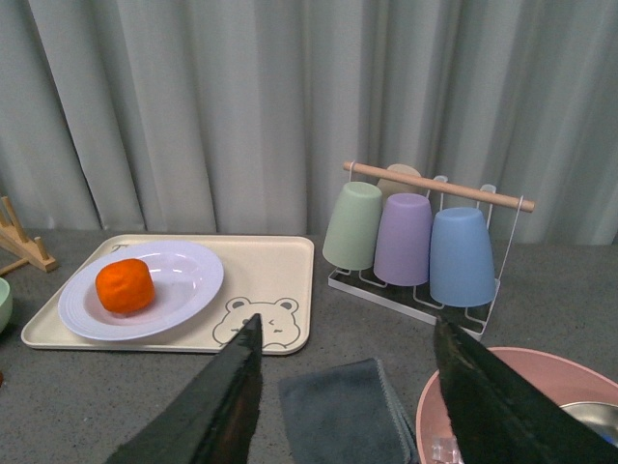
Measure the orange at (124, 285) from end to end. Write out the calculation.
Physical size ≈ 6.8 cm
Endpoints: (117, 262), (132, 310)
Apparent size = √((132 − 117)² + (310 − 262)²) = 50 px
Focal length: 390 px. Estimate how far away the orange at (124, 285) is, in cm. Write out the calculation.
Distance = focal length × physical size / apparent size = 390 × 6.8 / 50 = 53.0 cm
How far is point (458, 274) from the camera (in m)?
0.450
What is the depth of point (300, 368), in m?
0.459
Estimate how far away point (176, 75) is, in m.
0.595
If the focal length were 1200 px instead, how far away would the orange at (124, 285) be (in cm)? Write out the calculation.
Distance = focal length × physical size / apparent size = 1200 × 6.8 / 50 = 163.2 cm
